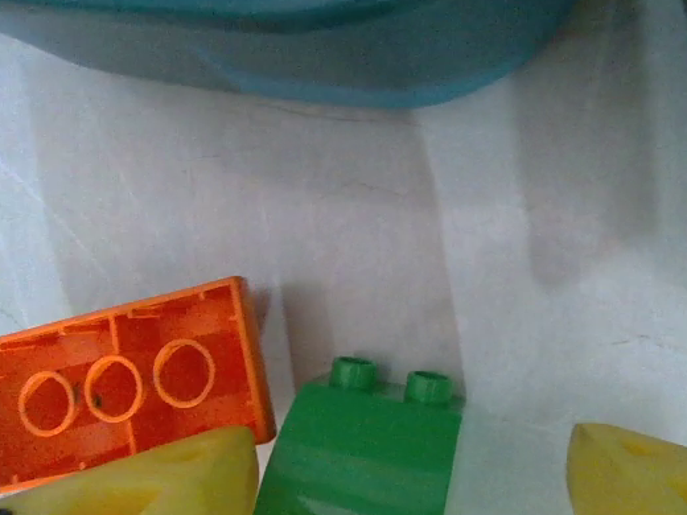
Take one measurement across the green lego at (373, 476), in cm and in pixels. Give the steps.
Physical size ≈ 3.0 cm
Edges: (271, 458), (447, 490)
Apparent size = √((447 - 271)² + (490 - 458)²) = 179 px
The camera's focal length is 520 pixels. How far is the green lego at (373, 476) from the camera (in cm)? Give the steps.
Depth = focal length · physical size / apparent size = 520 · 3.0 / 179 = 8.7 cm
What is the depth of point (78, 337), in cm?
11.1
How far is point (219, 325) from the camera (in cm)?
10.6
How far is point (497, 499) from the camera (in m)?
0.108
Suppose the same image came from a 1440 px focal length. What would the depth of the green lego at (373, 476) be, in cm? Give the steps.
Depth = focal length · physical size / apparent size = 1440 · 3.0 / 179 = 24.1 cm
